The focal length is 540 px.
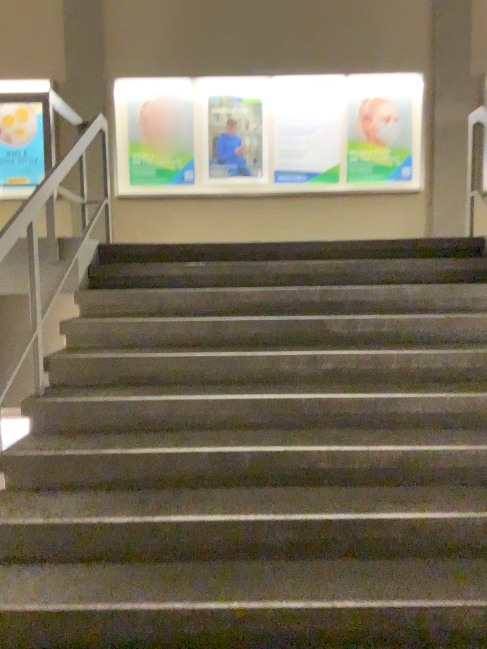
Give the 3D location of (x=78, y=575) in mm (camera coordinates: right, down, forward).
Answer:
(-590, 930, 1933)

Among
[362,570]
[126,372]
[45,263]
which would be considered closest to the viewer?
[362,570]

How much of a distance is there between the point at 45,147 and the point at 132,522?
237cm

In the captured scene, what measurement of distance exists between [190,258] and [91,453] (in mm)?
1791

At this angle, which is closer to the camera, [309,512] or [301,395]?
[309,512]

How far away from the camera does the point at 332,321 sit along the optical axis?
3.04 meters

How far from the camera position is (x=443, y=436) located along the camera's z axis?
236 centimetres

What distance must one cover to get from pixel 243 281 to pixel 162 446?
1537 millimetres

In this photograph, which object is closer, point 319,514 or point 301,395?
point 319,514

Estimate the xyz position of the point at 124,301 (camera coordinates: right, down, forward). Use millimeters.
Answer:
(-757, -100, 3436)

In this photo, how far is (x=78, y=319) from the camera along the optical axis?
3.27 meters

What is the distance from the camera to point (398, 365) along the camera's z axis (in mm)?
2680

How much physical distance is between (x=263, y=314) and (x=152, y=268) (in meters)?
0.91

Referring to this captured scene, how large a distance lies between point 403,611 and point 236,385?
1.29 meters

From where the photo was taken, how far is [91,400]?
8.27 feet

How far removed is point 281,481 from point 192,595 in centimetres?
61

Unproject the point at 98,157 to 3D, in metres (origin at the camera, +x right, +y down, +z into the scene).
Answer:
(-1.03, -1.15, 3.84)

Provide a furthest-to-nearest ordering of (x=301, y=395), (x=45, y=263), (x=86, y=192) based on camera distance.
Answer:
(x=86, y=192) > (x=45, y=263) > (x=301, y=395)

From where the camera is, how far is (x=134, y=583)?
74.1 inches

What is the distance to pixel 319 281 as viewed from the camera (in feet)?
11.7

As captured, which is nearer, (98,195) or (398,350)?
(398,350)

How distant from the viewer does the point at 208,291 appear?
352 centimetres

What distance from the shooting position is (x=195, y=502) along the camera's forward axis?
215 centimetres
